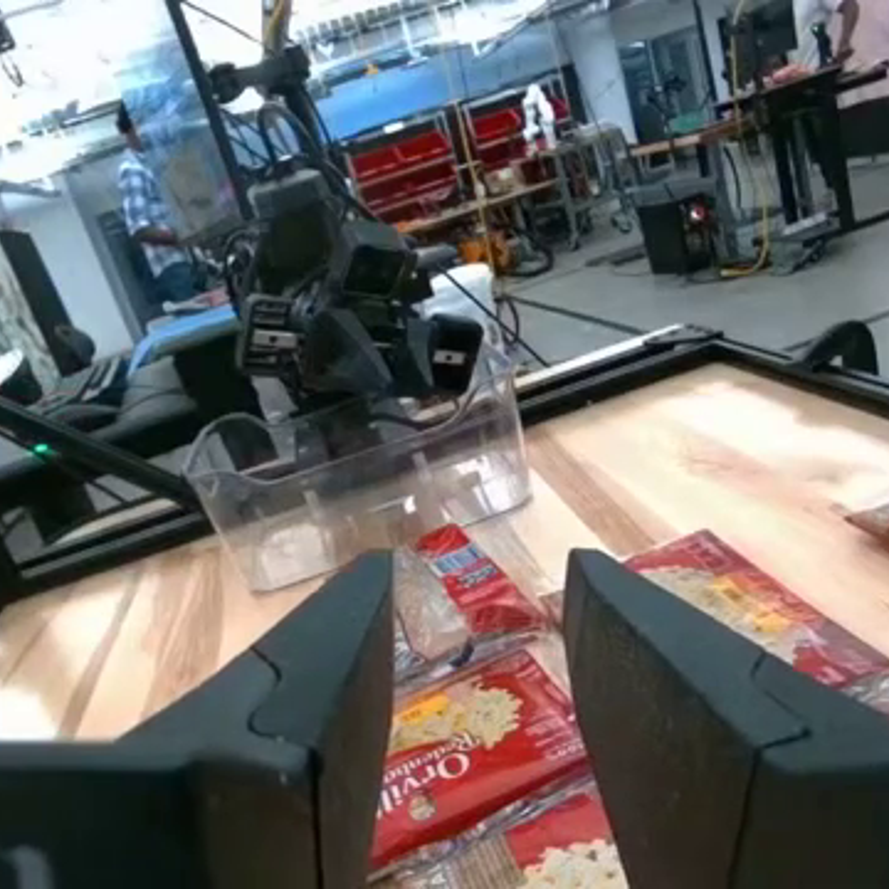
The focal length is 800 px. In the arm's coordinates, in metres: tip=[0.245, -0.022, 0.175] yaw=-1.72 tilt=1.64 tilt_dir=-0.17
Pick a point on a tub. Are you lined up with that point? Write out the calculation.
Tub: at (364, 480)
Going straight down, the gripper lands: below the picture
Gap right in the picture ≈ -0.071 m
Gap up in the picture ≈ 0.404 m
Picture right, in the arm's axes = (cos(yaw), sin(yaw)) = (cos(-1.72), sin(-1.72)) = (-0.149, -0.989)
Picture up, in the arm's axes = (-sin(yaw), cos(yaw)) = (0.989, -0.149)
Move = gap right × picture right + gap up × picture up = -0.071 × (-0.149, -0.989) + 0.404 × (0.989, -0.149) = (0.410, 0.010) m
Goal = tip + move = (0.245, -0.022) + (0.410, 0.010) = (0.655, -0.012) m
Distance to move = √(0.410² + 0.010²) = 0.410 m
Lined up (within 0.02 m)? 0.410 ≥ 0.02, so no
